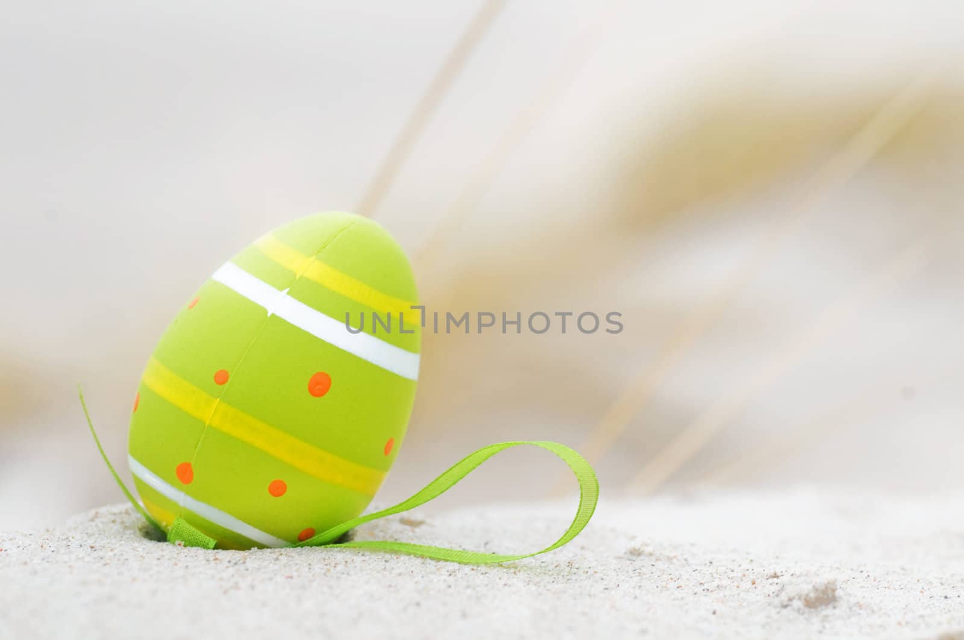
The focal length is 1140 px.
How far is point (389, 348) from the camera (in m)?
0.20
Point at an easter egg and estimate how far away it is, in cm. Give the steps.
Pixel: (282, 386)
Endpoints: (195, 527), (380, 227)
Apparent size = √((380 - 195)² + (527 - 227)²) = 352 px
Actual size ≈ 6.1 cm
Distance = focal length × actual size / apparent size = 1140 × 6.1 / 352 = 19.8 cm
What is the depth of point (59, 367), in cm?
28.5
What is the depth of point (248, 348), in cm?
19.3
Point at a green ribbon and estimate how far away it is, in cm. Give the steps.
Pixel: (408, 504)
Endpoints: (146, 516), (597, 500)
Apparent size = √((597 - 146)² + (516 - 500)²) = 451 px
Actual size ≈ 7.7 cm
Distance = focal length × actual size / apparent size = 1140 × 7.7 / 451 = 19.5 cm
